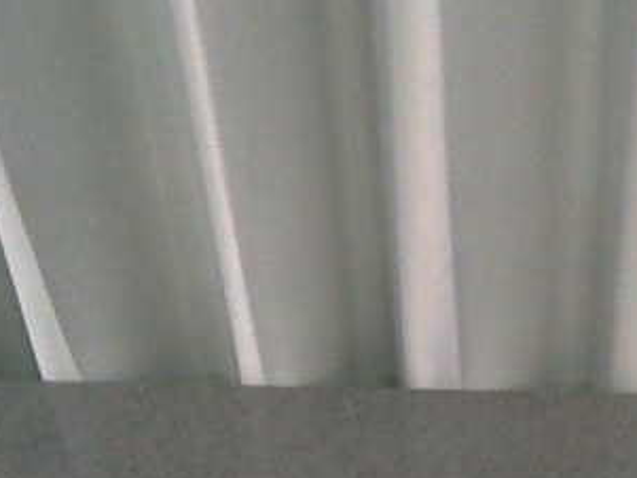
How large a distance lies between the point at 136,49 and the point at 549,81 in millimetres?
291

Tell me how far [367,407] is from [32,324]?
26.7cm

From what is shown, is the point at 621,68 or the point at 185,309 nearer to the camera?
the point at 621,68

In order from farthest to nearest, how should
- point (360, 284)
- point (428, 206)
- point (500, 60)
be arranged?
point (360, 284), point (428, 206), point (500, 60)

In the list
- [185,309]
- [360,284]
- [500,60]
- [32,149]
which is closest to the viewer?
[500,60]

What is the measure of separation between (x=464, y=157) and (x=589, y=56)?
0.113 m

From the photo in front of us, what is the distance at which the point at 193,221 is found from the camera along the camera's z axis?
69.1 centimetres

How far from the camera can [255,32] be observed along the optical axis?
1.847ft

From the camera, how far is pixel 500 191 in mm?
572

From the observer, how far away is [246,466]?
0.580m

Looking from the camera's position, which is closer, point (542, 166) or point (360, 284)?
point (542, 166)

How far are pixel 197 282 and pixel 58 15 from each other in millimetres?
223

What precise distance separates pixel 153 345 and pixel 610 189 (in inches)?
15.46

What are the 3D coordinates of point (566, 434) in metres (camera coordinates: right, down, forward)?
(0.174, 0.138, 0.568)

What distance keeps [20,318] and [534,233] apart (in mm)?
431

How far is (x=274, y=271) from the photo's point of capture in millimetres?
632

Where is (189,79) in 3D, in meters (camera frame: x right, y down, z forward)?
(-0.079, -0.100, 0.570)

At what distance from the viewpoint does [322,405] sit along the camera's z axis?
63.9 centimetres

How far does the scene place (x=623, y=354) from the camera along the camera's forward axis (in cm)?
62.1

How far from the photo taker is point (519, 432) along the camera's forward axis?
57.7 centimetres

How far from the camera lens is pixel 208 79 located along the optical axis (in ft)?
1.838

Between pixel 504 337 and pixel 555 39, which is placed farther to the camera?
pixel 504 337

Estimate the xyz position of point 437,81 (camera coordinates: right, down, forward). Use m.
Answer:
(0.074, -0.097, 0.527)
